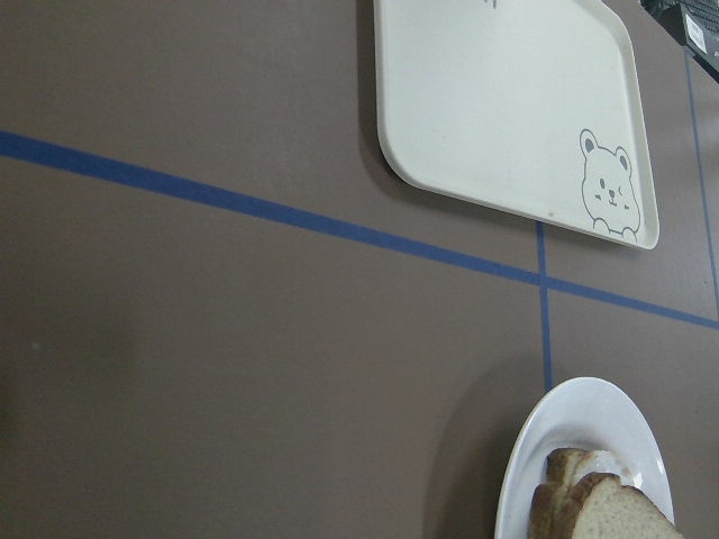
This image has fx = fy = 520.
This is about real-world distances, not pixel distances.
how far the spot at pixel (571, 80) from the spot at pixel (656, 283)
About 23.2 centimetres
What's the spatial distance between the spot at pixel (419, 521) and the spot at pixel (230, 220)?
About 18.9 centimetres
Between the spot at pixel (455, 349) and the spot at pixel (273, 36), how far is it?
About 20.6 centimetres
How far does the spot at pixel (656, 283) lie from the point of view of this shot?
About 53.8 centimetres
